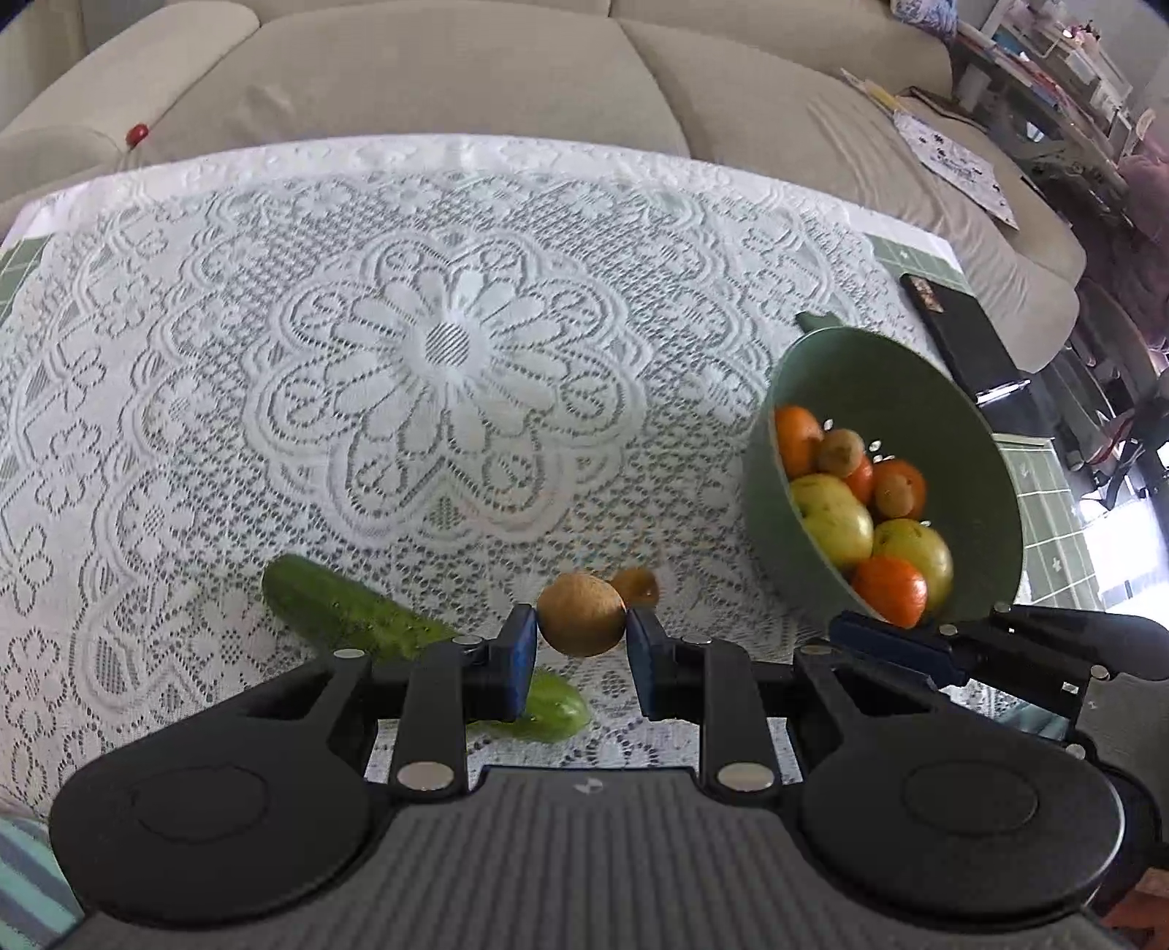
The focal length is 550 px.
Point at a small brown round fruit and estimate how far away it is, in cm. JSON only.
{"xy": [578, 608], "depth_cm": 15.0}
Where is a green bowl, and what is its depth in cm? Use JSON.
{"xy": [862, 381], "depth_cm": 32.3}
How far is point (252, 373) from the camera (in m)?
0.29
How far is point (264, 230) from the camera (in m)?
0.34
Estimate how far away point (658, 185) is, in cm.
46.3
